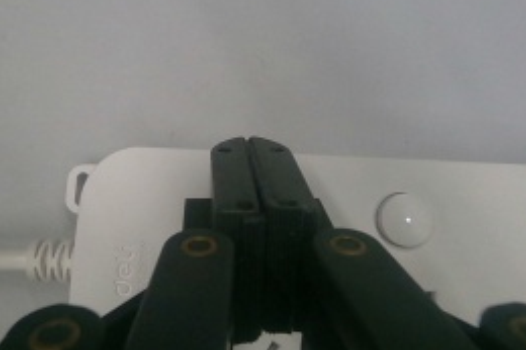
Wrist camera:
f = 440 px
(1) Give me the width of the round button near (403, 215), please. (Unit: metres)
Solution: 0.014 metres.
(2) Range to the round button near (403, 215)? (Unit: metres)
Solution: 0.117 metres.
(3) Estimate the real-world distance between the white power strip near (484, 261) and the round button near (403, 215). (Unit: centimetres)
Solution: 2.4 centimetres.
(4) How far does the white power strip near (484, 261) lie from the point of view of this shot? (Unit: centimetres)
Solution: 11.5 centimetres.
